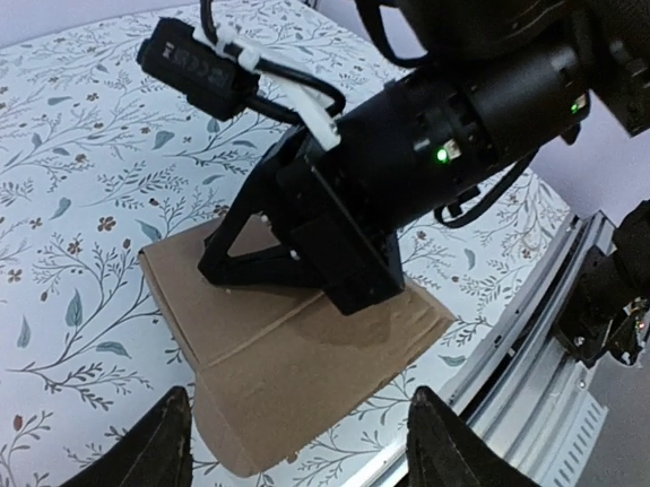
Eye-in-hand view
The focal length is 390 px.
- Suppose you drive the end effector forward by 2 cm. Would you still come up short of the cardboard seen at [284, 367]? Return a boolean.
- True
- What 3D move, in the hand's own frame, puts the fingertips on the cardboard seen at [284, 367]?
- 0.8 cm to the left; 4.8 cm down; 5.8 cm forward
